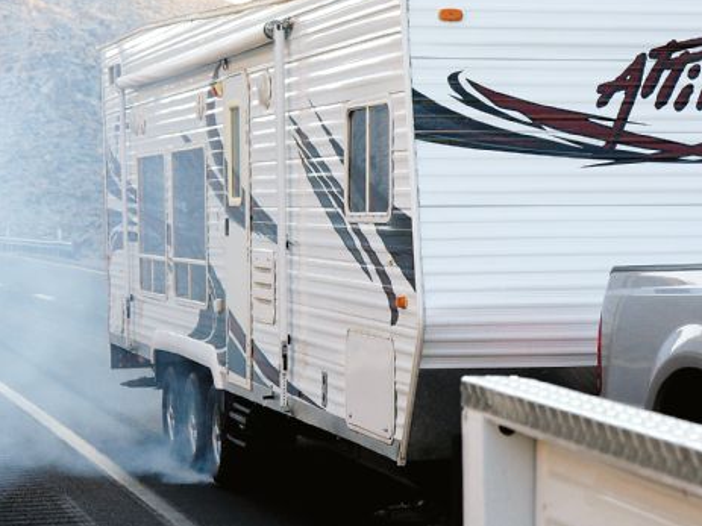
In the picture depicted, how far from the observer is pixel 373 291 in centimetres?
788

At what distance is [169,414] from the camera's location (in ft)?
40.7

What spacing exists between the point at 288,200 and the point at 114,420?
19.5 feet

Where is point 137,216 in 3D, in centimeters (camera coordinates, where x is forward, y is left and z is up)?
(1305, 174, 38)

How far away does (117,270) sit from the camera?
45.3 ft

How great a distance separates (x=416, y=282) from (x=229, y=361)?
3.31 metres

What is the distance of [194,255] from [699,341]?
5796 mm

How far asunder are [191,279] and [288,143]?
2.43 metres

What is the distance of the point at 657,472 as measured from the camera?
2756 millimetres

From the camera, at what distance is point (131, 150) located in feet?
43.1

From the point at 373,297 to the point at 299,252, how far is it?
130 cm

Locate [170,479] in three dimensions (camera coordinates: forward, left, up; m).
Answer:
(11.41, 1.28, -1.54)

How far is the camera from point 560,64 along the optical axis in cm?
773

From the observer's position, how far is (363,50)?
8.05m

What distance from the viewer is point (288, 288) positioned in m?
9.22

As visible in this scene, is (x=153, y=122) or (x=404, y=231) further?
(x=153, y=122)

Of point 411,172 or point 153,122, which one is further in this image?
point 153,122

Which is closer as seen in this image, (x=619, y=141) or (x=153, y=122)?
(x=619, y=141)

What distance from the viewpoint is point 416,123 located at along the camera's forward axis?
748cm

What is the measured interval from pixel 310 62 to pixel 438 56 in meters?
1.46

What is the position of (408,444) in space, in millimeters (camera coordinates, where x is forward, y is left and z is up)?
(7441, -269, -848)
